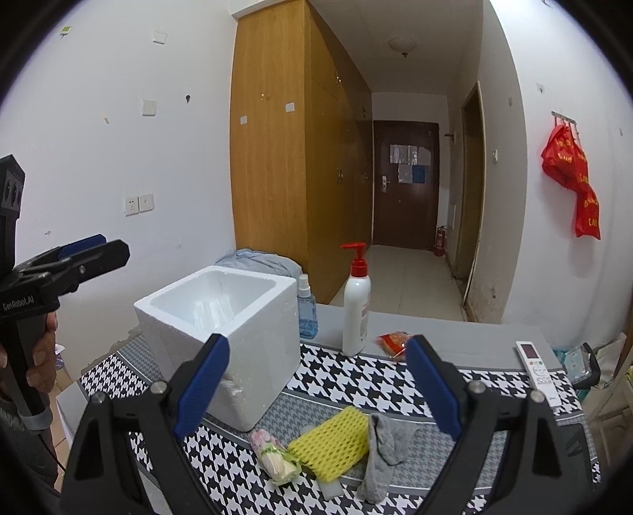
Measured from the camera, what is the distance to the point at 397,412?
0.29 meters

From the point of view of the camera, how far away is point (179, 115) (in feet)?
3.35

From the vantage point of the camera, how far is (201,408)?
0.07m

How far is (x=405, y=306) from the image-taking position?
2.03 metres

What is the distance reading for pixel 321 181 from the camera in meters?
1.61

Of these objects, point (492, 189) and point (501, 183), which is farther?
point (492, 189)

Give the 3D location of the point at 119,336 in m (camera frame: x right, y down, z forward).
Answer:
(-1.000, 0.338, 0.891)

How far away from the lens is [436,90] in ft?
8.26

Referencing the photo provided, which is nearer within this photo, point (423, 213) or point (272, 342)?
point (272, 342)

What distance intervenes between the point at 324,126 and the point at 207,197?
94.9cm

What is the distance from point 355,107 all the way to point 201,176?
6.358 feet

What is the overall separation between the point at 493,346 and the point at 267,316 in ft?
1.48

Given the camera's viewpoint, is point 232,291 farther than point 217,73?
No

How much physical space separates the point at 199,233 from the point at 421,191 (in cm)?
317.6

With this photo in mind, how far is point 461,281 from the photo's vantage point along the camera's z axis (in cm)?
243.6

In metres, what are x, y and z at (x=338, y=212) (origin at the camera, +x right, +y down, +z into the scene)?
(0.185, -0.495, 2.058)

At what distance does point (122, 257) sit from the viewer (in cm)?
12.2

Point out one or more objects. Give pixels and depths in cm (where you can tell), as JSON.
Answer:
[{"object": "yellow foam net", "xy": [330, 442]}, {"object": "white pump bottle", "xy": [356, 313], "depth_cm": 38.4}, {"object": "white foam box", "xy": [257, 353], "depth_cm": 26.4}, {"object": "grey table", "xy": [455, 341], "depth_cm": 42.2}, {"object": "grey sock", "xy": [382, 456], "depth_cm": 20.3}, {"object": "white remote", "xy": [538, 370]}]
